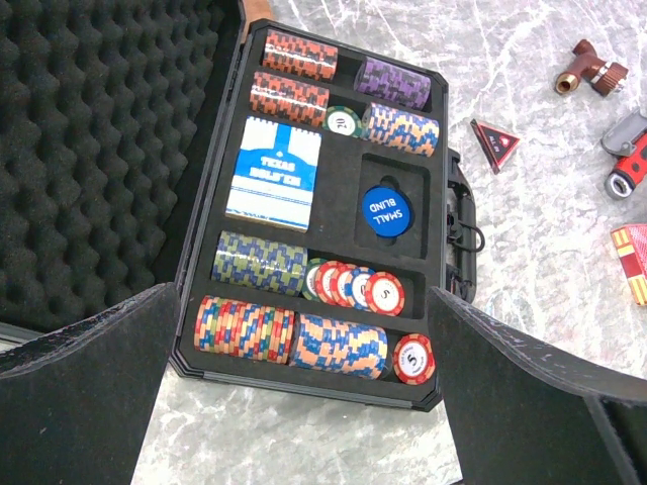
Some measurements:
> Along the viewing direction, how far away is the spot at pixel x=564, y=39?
Estimated at 61.7 centimetres.
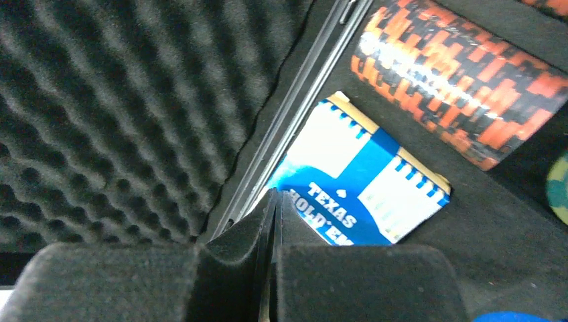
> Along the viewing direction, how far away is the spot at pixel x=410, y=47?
Estimated at 10.4 centimetres.
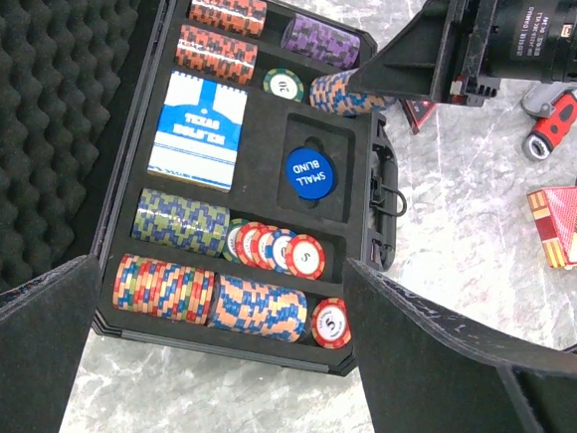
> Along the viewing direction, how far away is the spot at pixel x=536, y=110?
Estimated at 58.2 centimetres.
